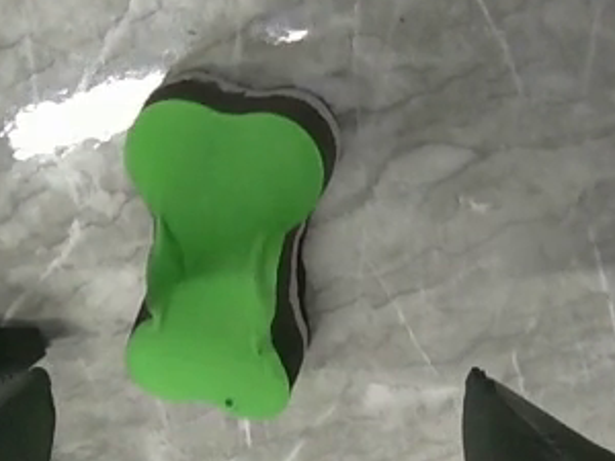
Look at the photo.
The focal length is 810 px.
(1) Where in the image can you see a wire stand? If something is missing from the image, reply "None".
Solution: None
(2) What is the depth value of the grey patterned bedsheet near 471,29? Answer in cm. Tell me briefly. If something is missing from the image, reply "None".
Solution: None
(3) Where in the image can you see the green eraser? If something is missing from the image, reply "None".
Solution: 222,271
